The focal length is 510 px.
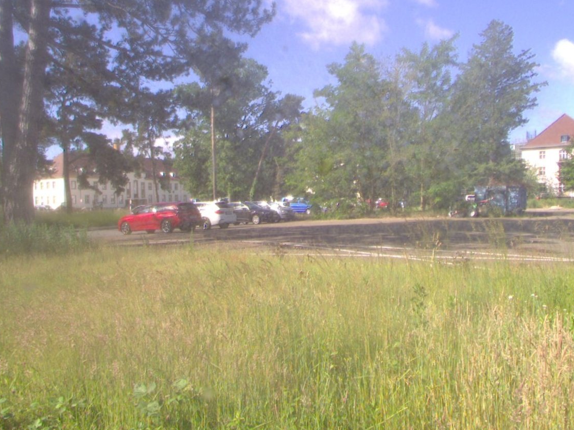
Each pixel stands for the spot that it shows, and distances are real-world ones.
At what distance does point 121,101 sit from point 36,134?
387cm

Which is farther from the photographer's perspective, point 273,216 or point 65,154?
point 65,154

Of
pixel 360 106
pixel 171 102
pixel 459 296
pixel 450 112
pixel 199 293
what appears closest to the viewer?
pixel 459 296

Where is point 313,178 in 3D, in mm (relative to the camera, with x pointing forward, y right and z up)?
(33397, 1774, 2330)

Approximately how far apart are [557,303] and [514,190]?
88.7ft

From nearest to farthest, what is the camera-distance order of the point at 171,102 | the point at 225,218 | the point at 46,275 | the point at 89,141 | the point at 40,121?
1. the point at 46,275
2. the point at 40,121
3. the point at 171,102
4. the point at 225,218
5. the point at 89,141

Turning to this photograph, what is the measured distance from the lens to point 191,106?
60.5 ft

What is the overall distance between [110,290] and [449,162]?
27061mm

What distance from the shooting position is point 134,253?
1018cm

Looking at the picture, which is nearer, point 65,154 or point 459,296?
point 459,296

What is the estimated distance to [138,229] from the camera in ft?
80.1

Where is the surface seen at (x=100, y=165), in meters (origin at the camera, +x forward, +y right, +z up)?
(39.26, -14.58, 3.73)

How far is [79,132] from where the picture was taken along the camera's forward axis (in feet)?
132

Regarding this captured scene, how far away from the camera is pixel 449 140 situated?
27.1m

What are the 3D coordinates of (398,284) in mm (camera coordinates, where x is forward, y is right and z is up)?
(5952, 1311, -781)

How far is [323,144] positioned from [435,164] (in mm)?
8286

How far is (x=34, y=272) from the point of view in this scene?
761cm

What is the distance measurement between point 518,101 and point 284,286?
82.6 m

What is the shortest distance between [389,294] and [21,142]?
1188cm

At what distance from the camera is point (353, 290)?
5.52 m

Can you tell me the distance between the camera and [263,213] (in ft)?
99.8

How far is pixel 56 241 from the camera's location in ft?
37.6

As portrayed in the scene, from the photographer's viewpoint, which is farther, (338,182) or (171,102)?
(338,182)
